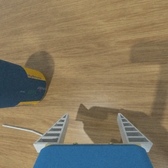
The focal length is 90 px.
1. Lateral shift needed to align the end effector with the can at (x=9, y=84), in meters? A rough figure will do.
0.11 m left, more or less.
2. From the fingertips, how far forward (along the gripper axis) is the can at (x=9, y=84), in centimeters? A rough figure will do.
Estimated 1 cm.
